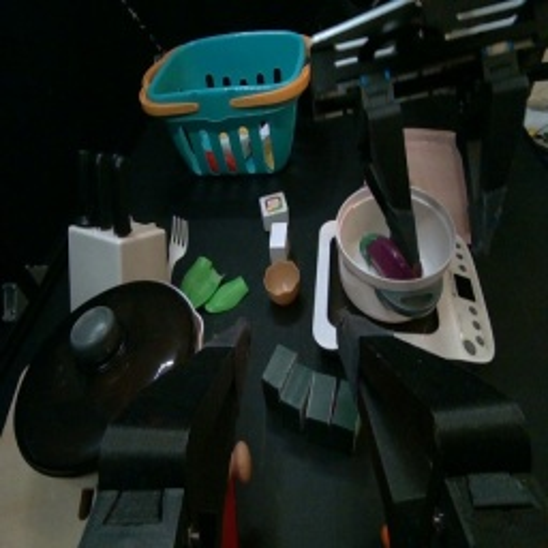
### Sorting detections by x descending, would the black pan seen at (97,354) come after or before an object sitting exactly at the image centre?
after

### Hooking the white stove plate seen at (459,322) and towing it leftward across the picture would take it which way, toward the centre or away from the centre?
toward the centre

